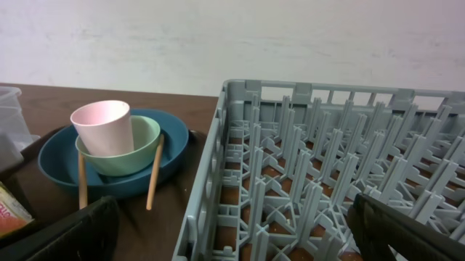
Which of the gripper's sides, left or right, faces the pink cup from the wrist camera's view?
left
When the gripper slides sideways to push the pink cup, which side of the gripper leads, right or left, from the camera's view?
left
